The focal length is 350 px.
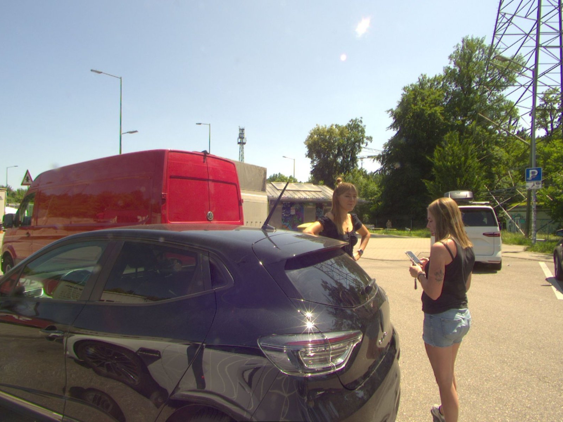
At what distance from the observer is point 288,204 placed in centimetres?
2962

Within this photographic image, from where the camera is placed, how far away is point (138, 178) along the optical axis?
5137 mm

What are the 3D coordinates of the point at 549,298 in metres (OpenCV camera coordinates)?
(5.08, 1.60, 6.74)

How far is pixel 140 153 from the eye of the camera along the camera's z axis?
5.22 m

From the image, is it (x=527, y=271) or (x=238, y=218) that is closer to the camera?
(x=238, y=218)

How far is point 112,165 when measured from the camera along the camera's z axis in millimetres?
5618

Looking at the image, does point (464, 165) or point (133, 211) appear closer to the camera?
point (133, 211)

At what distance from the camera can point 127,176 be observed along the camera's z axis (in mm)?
5314

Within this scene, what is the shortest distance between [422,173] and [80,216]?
53053 millimetres

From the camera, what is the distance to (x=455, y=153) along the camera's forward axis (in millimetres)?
31780

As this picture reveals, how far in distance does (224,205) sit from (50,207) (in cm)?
378

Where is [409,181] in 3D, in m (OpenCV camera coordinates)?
(17.99, -3.98, 49.43)

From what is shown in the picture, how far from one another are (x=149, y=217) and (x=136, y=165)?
0.88m

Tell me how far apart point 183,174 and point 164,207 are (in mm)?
573

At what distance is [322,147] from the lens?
203ft

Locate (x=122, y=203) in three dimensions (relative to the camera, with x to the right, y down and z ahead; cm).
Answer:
(-249, -11, 532)

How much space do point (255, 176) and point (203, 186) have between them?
3.82 meters

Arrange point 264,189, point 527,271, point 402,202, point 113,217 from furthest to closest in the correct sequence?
point 402,202
point 527,271
point 264,189
point 113,217

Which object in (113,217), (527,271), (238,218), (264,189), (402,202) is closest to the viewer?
(113,217)

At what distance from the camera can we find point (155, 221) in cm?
483

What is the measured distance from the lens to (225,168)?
5887mm

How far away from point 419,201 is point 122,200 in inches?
1965

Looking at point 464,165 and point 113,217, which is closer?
point 113,217
